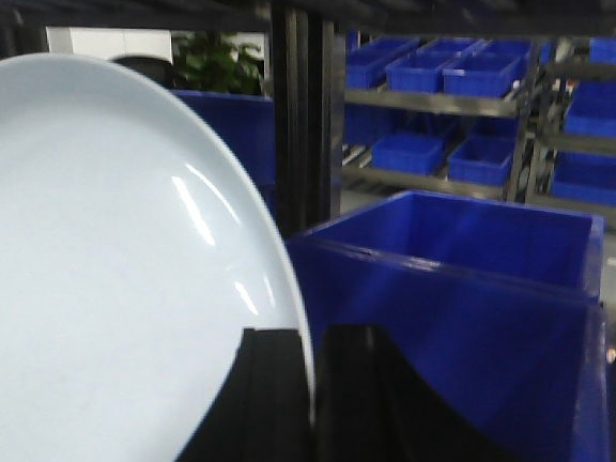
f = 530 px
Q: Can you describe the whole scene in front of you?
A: A smooth, white, rounded object fills much of the left side of my view, with dark gripper fingers at the bottom near its edge. Behind it is a large blue bin, and more blue bins sit on racks in the background. There is also a leafy green plant toward the upper left.
Q: Tell which is farther away: the plate at x=95, y=280 or the blue bin at x=468, y=290.
A: the blue bin
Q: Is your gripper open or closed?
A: My gripper looks nearly closed, with its fingers close together.
Q: Checking: how far is point x=219, y=306 from my camera right now? No need to be exact.
A: ~17 cm
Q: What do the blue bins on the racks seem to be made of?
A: They look like plastic.
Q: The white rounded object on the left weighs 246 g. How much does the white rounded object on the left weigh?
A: It weighs 246 g.
Q: how far the blue bin at x=468, y=290 from point x=569, y=10
No need to be exact.
A: ~55 cm
